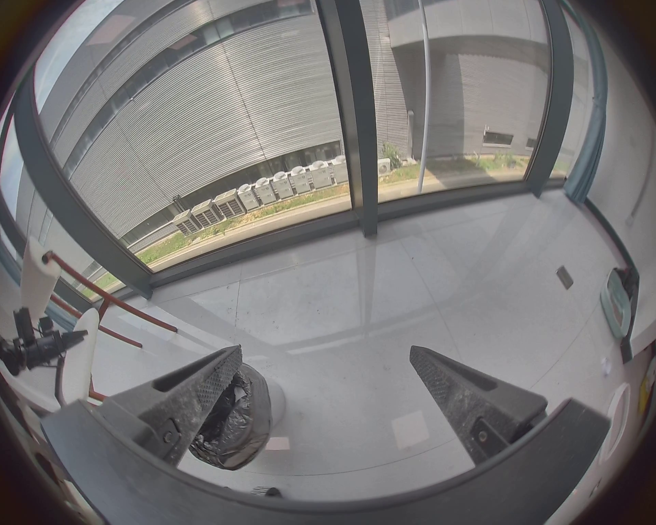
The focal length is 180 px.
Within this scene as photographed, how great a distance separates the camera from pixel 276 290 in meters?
0.749

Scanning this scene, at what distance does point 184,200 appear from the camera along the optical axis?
672 mm

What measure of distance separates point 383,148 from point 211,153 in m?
0.728

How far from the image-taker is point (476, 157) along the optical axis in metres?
0.753

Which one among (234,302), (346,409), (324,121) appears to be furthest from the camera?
(234,302)

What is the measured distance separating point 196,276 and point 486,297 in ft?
4.744

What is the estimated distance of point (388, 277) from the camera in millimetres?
689

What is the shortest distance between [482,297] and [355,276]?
52.5 cm

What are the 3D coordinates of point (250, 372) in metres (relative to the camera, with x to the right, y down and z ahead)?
(-0.187, 0.263, 0.362)

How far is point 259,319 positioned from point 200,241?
588 mm

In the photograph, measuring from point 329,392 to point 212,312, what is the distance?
63.5cm

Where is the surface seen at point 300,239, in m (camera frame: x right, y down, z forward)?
(-0.140, -0.115, 0.887)

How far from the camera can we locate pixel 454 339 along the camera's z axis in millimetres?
495

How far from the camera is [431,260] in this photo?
2.282 ft

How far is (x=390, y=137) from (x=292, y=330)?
2.941ft

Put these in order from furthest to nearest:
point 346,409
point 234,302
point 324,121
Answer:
point 234,302 > point 324,121 > point 346,409

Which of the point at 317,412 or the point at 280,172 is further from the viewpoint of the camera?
the point at 280,172

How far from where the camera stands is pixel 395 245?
778 mm

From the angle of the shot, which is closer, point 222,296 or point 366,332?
point 366,332

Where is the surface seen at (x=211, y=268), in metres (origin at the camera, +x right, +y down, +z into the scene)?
(-0.673, 0.036, 0.908)

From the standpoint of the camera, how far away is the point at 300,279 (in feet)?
2.498

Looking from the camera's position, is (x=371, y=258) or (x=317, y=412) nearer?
(x=317, y=412)

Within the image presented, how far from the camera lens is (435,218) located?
0.835 metres
